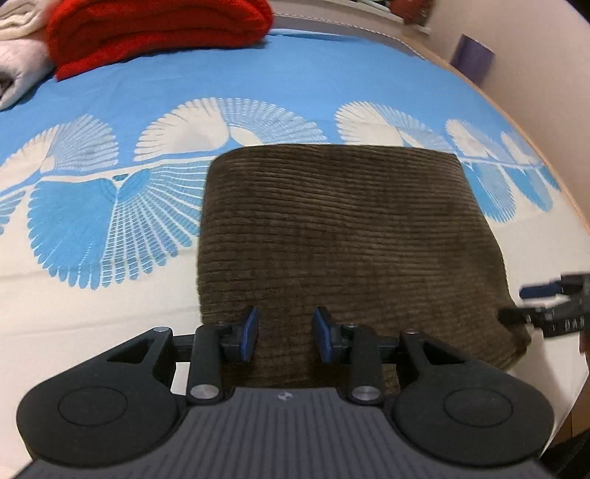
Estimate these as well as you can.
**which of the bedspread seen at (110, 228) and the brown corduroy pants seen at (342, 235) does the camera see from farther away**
The bedspread

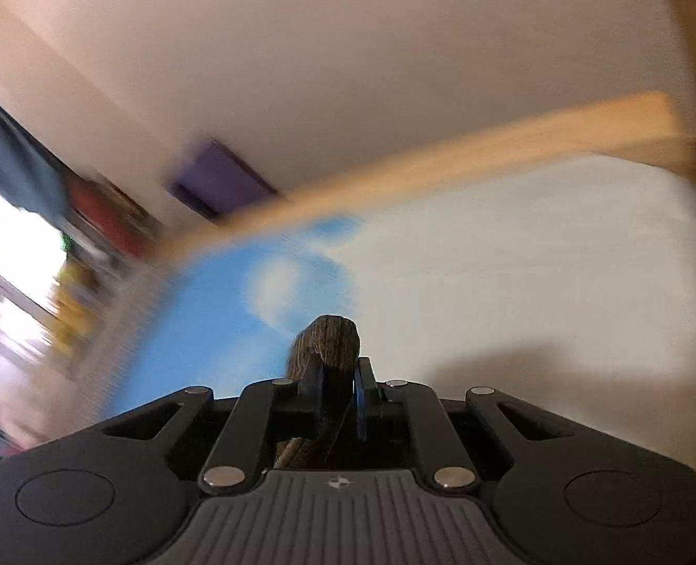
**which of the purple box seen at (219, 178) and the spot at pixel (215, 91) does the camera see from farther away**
The purple box seen at (219, 178)

